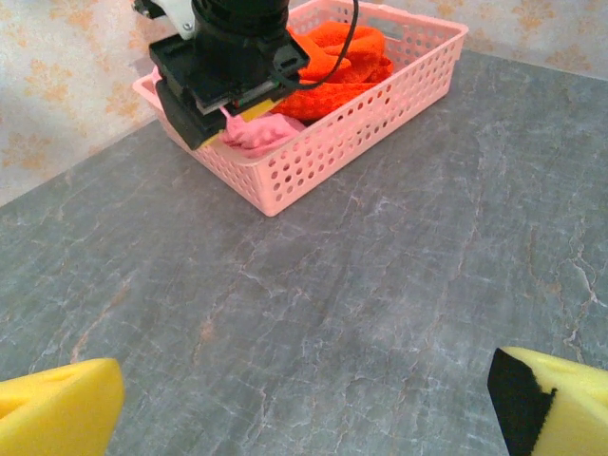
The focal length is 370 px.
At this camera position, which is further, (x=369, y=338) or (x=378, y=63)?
(x=378, y=63)

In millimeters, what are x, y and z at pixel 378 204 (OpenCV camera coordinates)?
(81, -25, 382)

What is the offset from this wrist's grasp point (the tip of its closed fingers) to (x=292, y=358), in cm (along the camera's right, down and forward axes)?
(-0.7, 6.5, 19.4)

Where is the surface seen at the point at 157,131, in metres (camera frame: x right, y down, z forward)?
(-0.203, -0.139, 0.531)

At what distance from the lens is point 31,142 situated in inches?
18.51

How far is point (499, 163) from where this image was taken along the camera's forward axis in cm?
39.9

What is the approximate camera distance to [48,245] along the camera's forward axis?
406 millimetres

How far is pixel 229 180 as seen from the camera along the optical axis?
402mm

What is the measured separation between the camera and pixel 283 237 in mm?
370

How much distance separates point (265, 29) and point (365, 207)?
0.203 m

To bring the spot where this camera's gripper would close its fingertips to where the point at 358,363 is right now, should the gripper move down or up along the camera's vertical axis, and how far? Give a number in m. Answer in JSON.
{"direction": "down", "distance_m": 0.066}

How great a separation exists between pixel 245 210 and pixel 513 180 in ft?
0.920

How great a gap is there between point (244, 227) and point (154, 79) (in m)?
0.217

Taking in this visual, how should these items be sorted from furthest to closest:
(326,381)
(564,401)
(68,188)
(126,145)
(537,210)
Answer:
(126,145), (68,188), (537,210), (326,381), (564,401)

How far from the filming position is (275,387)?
0.275 m

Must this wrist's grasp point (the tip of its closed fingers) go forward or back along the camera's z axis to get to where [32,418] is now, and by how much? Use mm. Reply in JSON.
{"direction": "back", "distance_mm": 28}

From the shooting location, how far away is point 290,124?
42.5cm

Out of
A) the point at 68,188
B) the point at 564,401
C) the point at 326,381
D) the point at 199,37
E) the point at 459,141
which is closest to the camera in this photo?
the point at 564,401

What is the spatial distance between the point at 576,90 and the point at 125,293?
577mm

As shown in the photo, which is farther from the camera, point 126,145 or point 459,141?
point 126,145

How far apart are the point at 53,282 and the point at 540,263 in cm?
45.4

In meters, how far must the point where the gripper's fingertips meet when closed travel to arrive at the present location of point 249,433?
0.198

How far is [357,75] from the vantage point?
465 millimetres

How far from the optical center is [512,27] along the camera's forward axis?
584mm

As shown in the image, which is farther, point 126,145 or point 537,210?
point 126,145

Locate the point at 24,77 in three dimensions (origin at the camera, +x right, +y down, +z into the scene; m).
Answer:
(-0.325, -0.179, 0.437)

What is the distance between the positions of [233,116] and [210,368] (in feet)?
0.637
